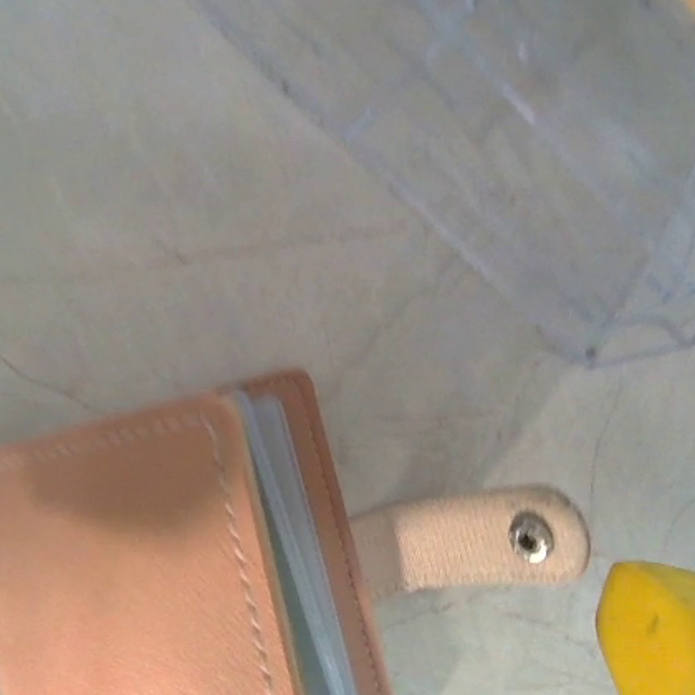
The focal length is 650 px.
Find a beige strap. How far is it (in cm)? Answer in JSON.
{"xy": [522, 533], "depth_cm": 13.5}
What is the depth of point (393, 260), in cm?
17.1
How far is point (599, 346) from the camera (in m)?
0.193
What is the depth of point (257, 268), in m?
0.158
